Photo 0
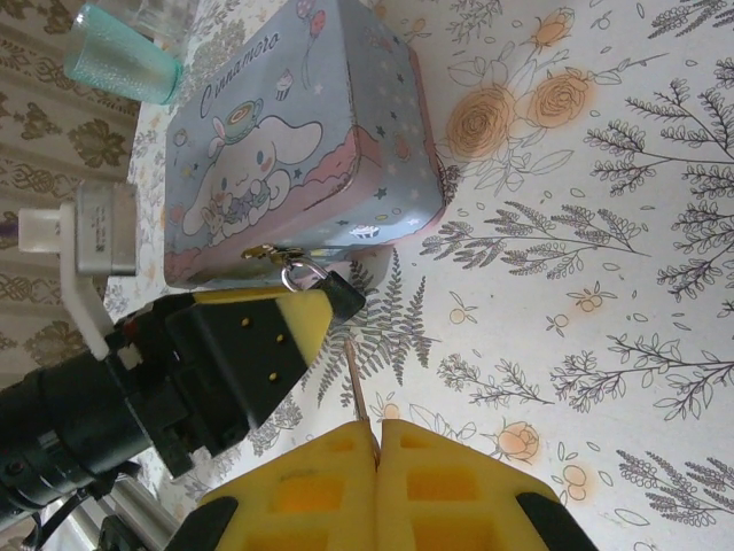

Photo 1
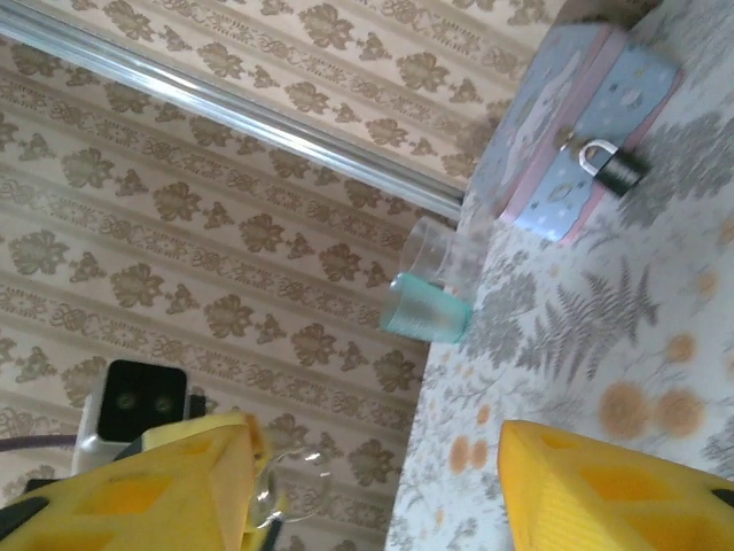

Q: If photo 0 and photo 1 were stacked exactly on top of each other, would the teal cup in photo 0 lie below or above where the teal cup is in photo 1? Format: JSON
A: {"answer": "above"}
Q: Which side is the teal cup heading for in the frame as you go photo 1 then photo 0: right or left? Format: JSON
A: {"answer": "left"}
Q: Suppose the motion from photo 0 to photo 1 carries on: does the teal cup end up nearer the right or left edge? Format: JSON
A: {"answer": "right"}
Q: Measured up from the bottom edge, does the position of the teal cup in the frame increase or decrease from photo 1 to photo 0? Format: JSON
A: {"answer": "increase"}
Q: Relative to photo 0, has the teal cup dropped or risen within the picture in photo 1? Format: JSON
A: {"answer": "dropped"}
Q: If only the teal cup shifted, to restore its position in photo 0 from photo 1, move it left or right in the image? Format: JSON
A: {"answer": "left"}
